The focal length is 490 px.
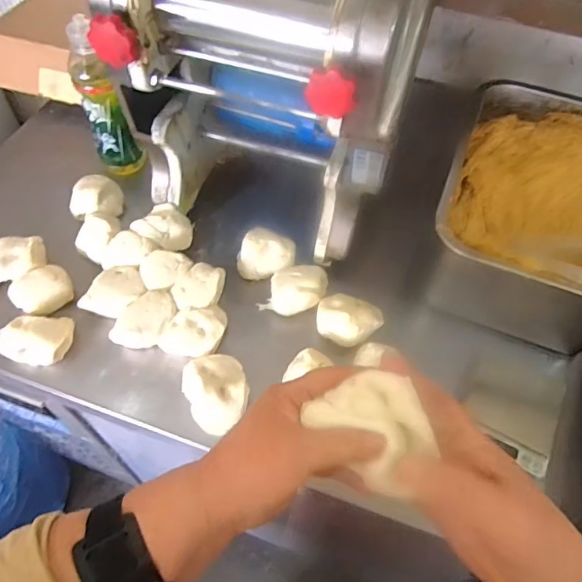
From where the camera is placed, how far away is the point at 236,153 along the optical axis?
0.80 meters

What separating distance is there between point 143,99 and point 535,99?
54.8cm

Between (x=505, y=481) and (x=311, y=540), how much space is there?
3.672ft

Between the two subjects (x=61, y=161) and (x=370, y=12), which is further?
(x=61, y=161)

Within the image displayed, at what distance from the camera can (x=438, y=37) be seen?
3.011ft

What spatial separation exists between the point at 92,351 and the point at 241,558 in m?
0.87

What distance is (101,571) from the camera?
10.07 inches

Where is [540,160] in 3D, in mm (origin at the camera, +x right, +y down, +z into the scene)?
(327, -171, 636)

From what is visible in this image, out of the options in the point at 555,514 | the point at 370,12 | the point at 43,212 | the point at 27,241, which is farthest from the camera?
the point at 43,212

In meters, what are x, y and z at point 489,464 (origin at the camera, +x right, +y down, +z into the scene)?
(0.109, 0.095, 0.265)

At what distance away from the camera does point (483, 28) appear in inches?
34.24

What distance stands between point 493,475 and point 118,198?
0.64 metres

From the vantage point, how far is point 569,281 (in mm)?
502

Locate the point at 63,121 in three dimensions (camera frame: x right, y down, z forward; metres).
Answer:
(-0.398, -0.296, 0.849)

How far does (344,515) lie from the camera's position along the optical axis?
1247mm

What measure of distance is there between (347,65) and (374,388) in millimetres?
279

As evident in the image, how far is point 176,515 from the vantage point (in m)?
0.27

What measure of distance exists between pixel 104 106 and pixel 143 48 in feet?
0.81

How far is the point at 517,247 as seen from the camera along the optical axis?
515 mm

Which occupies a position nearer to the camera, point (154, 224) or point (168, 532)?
point (168, 532)

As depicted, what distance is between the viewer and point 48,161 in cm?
82.0

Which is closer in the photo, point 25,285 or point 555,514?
point 555,514

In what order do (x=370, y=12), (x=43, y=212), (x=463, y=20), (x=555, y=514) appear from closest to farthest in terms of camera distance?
(x=555, y=514), (x=370, y=12), (x=43, y=212), (x=463, y=20)
